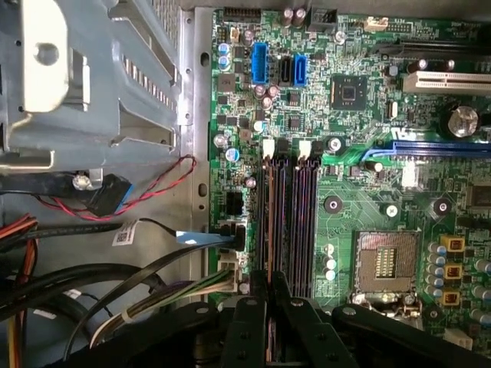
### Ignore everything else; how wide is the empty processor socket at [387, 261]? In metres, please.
0.041

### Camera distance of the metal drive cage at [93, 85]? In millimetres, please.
67

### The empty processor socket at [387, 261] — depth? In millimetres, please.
202

